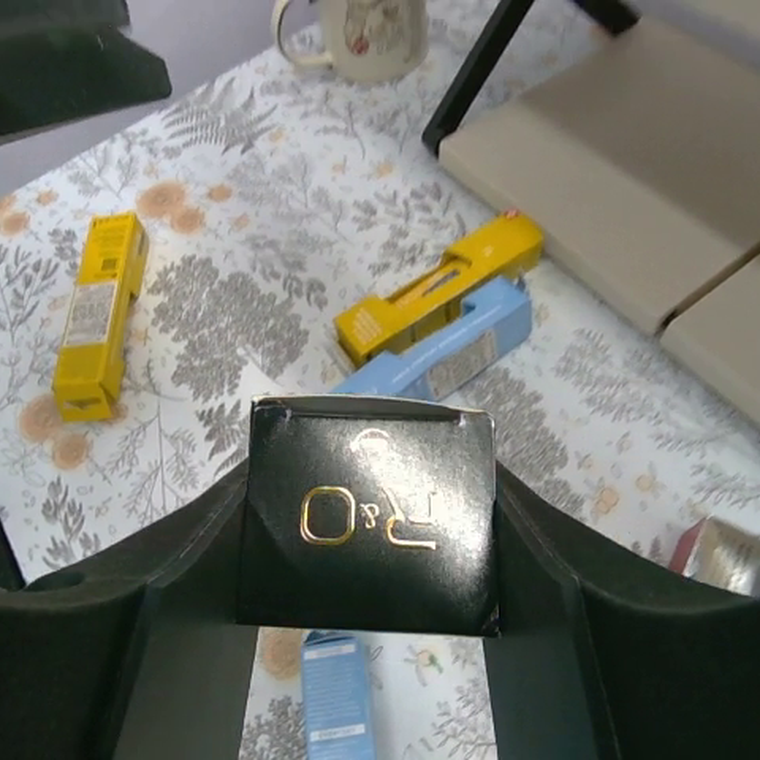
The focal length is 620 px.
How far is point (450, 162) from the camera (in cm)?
50.7
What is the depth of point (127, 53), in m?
0.208
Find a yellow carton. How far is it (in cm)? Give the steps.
Position in the image: (89, 360)
Opposite edges: (70, 311), (126, 322)
Size in the image = sqrt((126 - 70)^2 + (322 - 311)^2) = 57 px
Actual size ≈ 4.1 cm
Distance = focal length * actual size / size in the image = 620 * 4.1 / 57 = 44.6 cm
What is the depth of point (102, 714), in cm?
6.0
